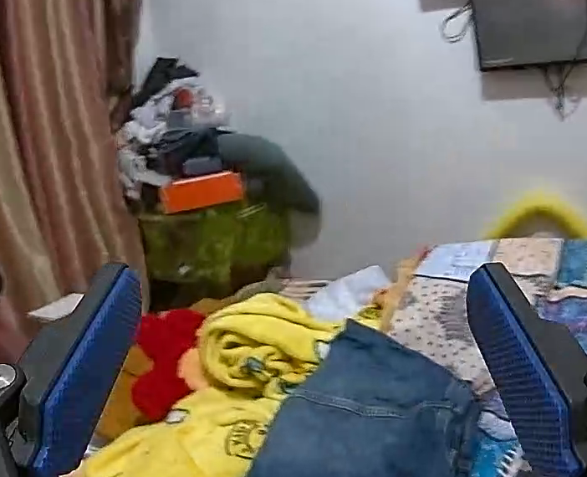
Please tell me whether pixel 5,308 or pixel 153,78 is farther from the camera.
Pixel 153,78

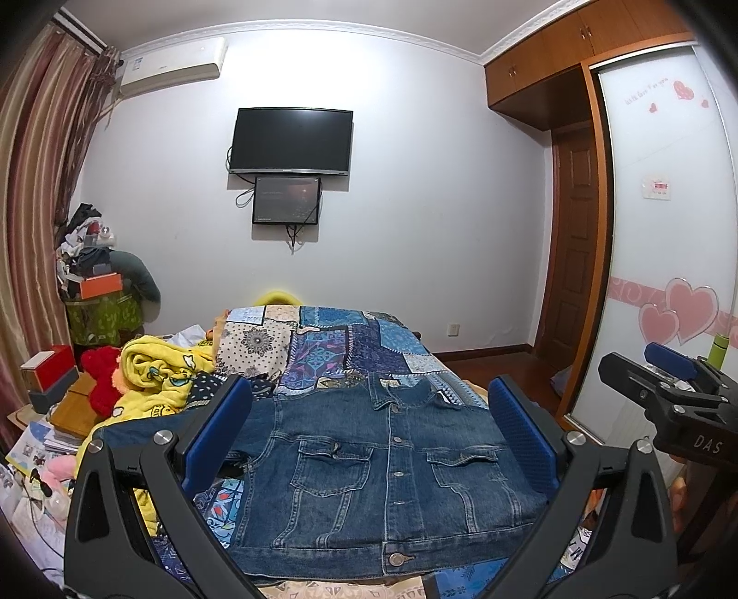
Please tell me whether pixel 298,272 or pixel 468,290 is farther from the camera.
Pixel 468,290

